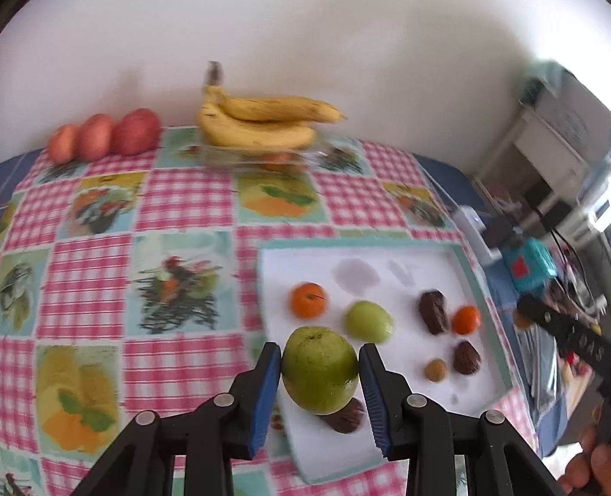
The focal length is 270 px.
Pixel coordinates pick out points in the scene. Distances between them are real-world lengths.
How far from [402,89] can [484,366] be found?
0.51 metres

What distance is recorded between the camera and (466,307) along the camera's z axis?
0.941ft

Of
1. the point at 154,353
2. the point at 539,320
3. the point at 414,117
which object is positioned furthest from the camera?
the point at 414,117

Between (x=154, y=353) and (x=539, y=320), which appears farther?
(x=154, y=353)

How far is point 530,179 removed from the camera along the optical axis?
26.99 inches

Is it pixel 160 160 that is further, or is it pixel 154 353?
pixel 160 160

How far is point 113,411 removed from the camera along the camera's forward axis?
0.16m

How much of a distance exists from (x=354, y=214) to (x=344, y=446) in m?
0.29

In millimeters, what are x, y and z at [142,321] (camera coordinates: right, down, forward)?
(-160, 67, 219)

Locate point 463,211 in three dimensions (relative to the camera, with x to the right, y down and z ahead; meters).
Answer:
(0.293, -0.076, 0.436)

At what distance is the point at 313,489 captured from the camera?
164 millimetres

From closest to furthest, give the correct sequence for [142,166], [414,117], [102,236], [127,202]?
[102,236]
[127,202]
[142,166]
[414,117]

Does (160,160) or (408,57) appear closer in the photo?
(160,160)

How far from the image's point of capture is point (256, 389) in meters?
0.08

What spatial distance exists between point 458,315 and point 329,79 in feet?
1.43

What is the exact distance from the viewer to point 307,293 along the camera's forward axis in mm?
247

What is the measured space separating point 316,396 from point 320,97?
48.6 centimetres

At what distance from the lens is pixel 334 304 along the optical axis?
0.28 meters

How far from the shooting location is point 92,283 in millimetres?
222

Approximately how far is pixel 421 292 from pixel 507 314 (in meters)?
0.22

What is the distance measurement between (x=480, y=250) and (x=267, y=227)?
1.202 ft

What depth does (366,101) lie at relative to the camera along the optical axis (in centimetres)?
46.0

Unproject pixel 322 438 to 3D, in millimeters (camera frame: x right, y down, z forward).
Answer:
(14, 169, 195)
